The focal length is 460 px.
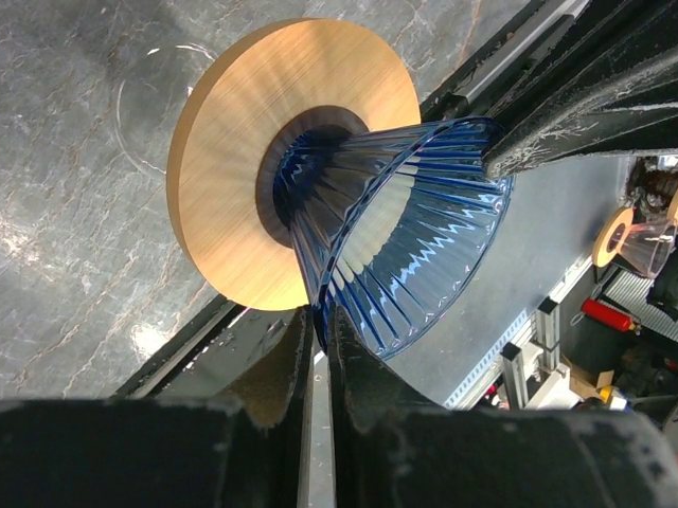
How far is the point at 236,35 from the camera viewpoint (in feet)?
0.938

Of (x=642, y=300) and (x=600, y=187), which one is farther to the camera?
(x=642, y=300)

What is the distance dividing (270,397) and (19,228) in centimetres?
24.7

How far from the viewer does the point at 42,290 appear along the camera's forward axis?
0.897ft

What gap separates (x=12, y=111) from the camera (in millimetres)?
227

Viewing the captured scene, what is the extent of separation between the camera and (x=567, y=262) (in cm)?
84.7

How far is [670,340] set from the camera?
3.731 m

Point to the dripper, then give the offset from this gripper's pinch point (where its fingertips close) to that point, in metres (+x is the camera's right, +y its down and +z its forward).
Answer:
[399,233], offset (0.032, -0.028, 0.046)

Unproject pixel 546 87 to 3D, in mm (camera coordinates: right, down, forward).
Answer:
(60, -48, 134)

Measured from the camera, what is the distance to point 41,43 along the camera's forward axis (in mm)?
224

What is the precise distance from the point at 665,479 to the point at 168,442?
34 millimetres

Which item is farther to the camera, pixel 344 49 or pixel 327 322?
pixel 344 49

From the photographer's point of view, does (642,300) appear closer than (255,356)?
No

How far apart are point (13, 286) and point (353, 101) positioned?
227 mm

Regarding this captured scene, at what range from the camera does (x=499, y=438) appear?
0.032m

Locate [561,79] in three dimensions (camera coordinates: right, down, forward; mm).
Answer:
(62, -49, 129)

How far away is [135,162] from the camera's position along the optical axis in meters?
0.278

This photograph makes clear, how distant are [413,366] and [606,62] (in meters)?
0.550
